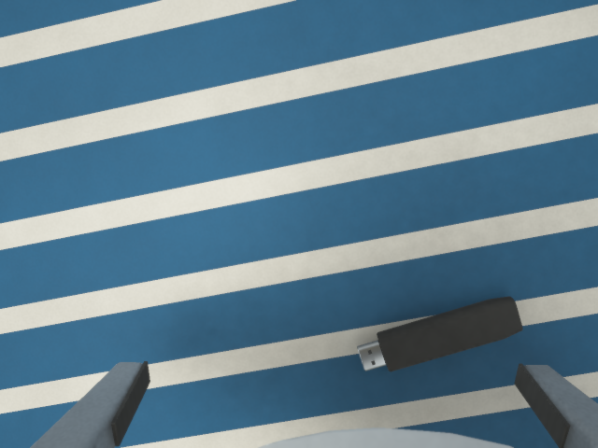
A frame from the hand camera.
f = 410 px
From where this photo was taken, how far away is the spot at pixel (177, 116), in inches? A rough figure will do. Digits only. 5
Tell me the distance from the viewpoint to the spot at pixel (285, 271). (Unit: inches) A rough figure will do. Digits only. 5
How far away from the viewer does the spot at pixel (420, 420) sit, in inches? A rough figure will do. Digits only. 5
